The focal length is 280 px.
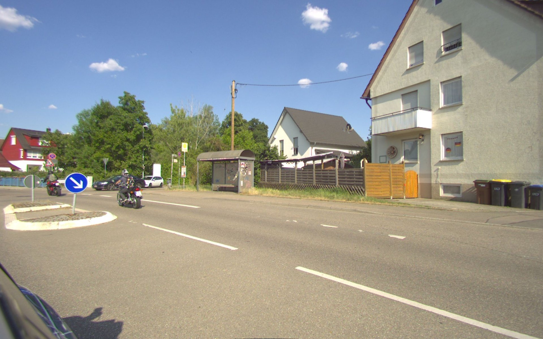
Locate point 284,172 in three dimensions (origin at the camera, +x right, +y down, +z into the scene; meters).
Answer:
(1.24, 0.28, 20.06)

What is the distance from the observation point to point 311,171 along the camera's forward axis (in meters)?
17.7

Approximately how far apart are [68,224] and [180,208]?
4599mm

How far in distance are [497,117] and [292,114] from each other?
85.5 feet

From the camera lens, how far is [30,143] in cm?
5466

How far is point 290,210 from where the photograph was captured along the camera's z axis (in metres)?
11.2

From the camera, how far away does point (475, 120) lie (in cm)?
1324

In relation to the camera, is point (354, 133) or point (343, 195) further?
point (354, 133)

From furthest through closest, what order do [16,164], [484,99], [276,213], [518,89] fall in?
[16,164] → [484,99] → [518,89] → [276,213]

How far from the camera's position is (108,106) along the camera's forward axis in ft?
127

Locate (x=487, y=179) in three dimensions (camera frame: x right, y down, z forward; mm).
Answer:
(9956, 477, 12774)

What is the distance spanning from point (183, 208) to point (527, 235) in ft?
36.7

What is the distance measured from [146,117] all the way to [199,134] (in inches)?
907

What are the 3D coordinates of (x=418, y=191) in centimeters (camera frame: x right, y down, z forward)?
(847, 127, 1584)

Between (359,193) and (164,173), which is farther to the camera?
(164,173)

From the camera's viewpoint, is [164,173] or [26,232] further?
[164,173]

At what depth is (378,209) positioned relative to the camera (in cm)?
1088

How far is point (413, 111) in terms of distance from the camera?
53.6 feet

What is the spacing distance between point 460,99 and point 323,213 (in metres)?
9.77

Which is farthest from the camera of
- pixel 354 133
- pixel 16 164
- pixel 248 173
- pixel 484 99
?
pixel 16 164

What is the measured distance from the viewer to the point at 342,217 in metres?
9.41

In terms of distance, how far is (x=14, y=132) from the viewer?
55.1m

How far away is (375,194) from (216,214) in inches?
336
